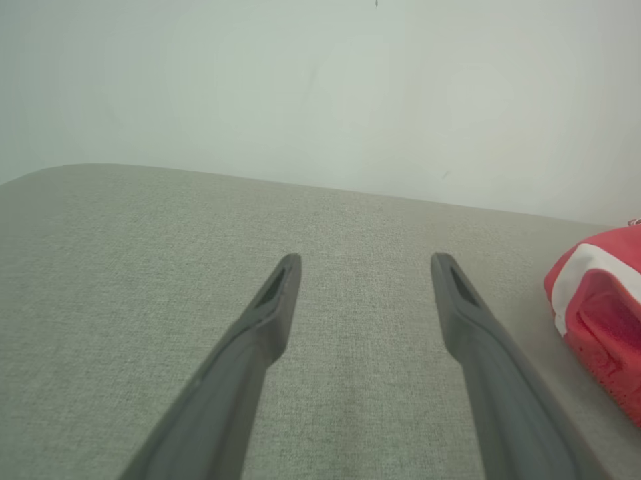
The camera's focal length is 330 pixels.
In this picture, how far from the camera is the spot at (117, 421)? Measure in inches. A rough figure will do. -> The camera is 7 in from the spot at (117, 421).
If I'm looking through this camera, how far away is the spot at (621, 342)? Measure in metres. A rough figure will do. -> Looks like 0.18 m.
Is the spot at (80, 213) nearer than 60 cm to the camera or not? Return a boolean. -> True
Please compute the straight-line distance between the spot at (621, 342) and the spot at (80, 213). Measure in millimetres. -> Estimated: 454 mm.
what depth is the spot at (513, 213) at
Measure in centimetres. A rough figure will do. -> Close to 45 cm.
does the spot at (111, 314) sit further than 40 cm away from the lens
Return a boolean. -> False
